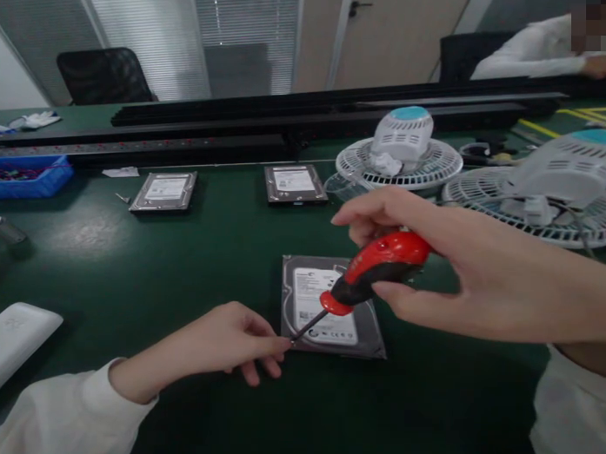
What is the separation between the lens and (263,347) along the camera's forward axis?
26.4 centimetres

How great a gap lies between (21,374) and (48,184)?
1.413 feet

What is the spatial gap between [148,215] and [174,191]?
7.5cm

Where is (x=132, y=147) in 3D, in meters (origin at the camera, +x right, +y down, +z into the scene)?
(-0.377, -0.237, 0.533)

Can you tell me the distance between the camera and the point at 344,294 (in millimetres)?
219

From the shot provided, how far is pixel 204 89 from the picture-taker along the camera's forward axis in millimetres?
2369

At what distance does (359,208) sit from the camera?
17.0cm

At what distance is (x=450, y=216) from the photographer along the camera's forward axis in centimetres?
15.5

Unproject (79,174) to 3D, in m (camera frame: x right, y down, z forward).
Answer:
(-0.513, -0.162, 0.532)

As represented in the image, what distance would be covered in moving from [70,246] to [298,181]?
1.350ft

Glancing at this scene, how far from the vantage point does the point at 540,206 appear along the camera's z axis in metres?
0.407

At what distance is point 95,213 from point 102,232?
7.4 centimetres

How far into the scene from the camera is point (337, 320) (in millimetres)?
320

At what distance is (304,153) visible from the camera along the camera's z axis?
68.4 centimetres

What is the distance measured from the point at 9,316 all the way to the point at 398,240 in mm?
396

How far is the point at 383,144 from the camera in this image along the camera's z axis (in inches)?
19.57

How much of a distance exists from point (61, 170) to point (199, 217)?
0.353 metres

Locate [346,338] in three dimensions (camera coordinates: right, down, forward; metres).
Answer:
(0.040, 0.149, 0.306)
